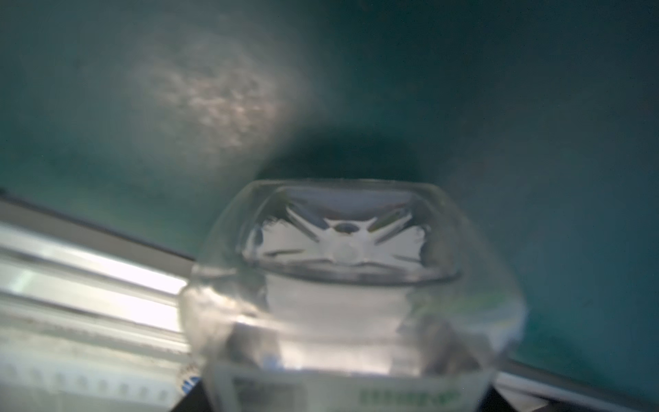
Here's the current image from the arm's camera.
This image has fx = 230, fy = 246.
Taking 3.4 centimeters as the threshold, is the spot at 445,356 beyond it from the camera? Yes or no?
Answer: yes
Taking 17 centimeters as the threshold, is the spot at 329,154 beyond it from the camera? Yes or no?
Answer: no
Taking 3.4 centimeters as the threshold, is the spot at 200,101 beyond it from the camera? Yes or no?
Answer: yes
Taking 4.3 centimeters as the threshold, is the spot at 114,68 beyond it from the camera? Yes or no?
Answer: yes
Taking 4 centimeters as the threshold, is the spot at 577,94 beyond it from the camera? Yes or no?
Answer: yes
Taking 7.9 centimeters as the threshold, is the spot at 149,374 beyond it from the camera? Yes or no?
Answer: yes
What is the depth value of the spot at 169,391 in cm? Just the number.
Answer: 14.6
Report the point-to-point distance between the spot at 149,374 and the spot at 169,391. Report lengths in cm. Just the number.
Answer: 2.1
